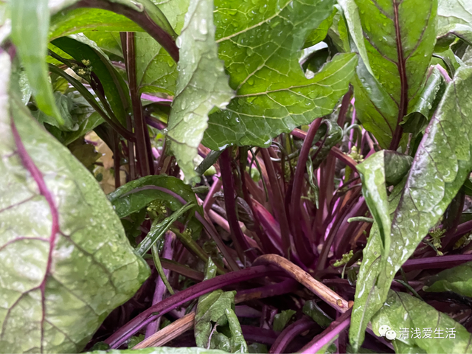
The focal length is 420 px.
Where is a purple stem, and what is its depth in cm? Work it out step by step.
Pixel: (186, 298)
Opposite edges: (105, 341), (271, 267)
Span in pixels = √((271 - 105)² + (341 - 267)²) = 182 px
True span ≈ 14.8 cm
Depth = focal length × true span / span in pixels = 420 × 14.8 / 182 = 34.2 cm
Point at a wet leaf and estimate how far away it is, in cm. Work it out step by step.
Pixel: (156, 198)
Opposite edges: (108, 194), (200, 206)
Span in pixels = √((200 - 108)² + (206 - 194)²) = 93 px
True span ≈ 7.6 cm
Depth = focal length × true span / span in pixels = 420 × 7.6 / 93 = 34.3 cm
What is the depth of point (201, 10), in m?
0.240
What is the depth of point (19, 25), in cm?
20.0
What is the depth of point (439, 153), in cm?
27.9
